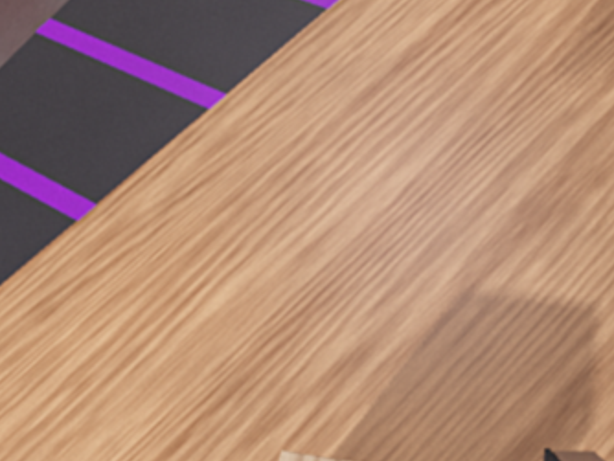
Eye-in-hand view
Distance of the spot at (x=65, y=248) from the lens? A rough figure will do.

0.25 m

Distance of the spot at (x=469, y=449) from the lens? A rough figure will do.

0.20 m

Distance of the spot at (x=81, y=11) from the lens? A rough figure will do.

0.30 m

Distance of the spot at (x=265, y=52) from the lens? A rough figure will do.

0.28 m

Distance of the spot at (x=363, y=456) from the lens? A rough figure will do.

0.20 m

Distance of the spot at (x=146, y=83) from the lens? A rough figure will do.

0.28 m

